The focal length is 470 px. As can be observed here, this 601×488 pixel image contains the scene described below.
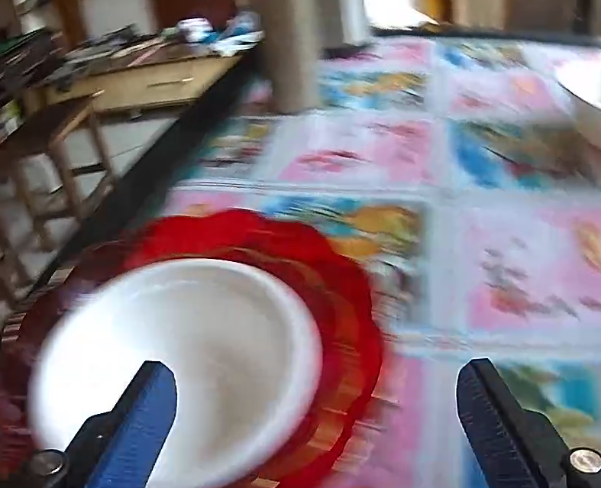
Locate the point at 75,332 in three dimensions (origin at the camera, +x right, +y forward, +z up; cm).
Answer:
(-11.3, 21.5, -4.4)

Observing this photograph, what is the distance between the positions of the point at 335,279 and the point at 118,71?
2.503m

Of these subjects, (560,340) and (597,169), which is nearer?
(560,340)

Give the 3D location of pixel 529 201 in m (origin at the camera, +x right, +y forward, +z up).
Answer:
(0.175, 0.329, 0.033)

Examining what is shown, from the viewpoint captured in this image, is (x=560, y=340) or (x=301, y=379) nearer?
(x=301, y=379)

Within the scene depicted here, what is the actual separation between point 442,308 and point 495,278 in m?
0.043

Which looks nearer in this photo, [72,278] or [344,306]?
[344,306]

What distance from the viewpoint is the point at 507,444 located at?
0.078m

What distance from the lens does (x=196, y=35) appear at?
2.373 meters

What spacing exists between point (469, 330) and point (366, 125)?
0.264 meters

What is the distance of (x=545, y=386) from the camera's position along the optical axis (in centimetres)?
21.2

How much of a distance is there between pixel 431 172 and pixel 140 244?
9.23 inches

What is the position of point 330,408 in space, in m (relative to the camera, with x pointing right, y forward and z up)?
(0.012, 0.186, -0.068)

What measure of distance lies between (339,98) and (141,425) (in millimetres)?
478

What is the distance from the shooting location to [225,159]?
430 mm

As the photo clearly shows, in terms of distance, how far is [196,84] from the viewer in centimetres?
230.8

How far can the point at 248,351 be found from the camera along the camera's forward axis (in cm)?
21.4

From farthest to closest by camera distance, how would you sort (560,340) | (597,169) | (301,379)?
(597,169)
(560,340)
(301,379)

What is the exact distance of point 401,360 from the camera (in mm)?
241

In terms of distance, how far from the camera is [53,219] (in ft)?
5.224

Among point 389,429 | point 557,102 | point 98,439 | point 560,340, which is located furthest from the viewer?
point 557,102

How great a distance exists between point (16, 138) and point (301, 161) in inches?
56.02

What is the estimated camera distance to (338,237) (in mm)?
326
